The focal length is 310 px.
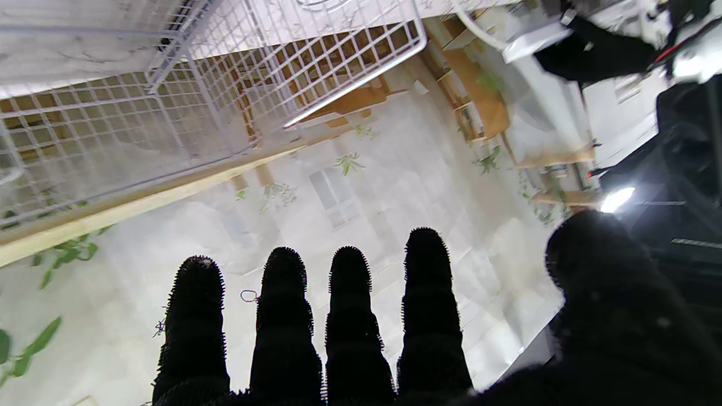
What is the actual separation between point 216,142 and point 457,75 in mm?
832

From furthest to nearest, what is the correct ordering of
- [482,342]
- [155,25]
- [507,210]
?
[507,210] → [482,342] → [155,25]

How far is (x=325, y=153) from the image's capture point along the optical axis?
2.550 ft

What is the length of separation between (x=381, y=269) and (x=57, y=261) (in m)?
0.65

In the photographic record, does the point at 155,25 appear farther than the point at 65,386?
No

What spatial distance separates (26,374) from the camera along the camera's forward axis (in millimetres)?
504

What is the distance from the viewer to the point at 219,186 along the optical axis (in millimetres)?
669

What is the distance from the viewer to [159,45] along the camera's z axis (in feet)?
1.25

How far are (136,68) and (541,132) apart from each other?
1.32 meters

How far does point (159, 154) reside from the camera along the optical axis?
638mm

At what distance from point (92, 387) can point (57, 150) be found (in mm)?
445

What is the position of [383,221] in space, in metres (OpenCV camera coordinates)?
(0.078, 0.039, 0.808)

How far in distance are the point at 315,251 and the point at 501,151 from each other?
0.78 metres

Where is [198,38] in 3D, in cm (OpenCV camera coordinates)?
(-20.2, -22.0, 40.0)

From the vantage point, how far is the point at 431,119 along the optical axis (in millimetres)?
958

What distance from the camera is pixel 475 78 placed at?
111.0 cm

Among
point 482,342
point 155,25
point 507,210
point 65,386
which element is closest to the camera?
point 155,25

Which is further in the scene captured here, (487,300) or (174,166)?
(487,300)

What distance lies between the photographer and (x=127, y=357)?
565mm

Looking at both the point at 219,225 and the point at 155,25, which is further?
the point at 219,225

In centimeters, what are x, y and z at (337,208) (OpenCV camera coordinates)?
(-4.0, 0.5, 76.1)

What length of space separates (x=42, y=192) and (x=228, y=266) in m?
0.36

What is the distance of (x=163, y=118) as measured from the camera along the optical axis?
65.7 cm
